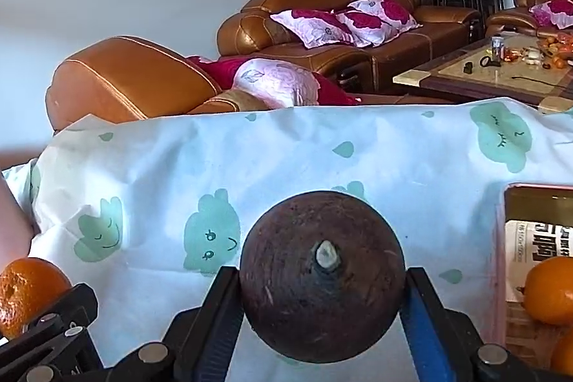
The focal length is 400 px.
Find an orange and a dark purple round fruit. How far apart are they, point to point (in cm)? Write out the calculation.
Orange: pixel (560, 290), depth ≈ 15.9 cm
Dark purple round fruit: pixel (320, 264), depth ≈ 9.4 cm
Difference in the image plane ≈ 12.0 cm
Depth difference = 15.9 - 9.4 = 6.5 cm
Total distance = sqrt(difference in the image plane^2 + depth difference^2) = sqrt(12.0^2 + 6.5^2) = 13.6 cm
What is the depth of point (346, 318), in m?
0.098
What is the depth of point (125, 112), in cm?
105.1
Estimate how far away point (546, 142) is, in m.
0.236
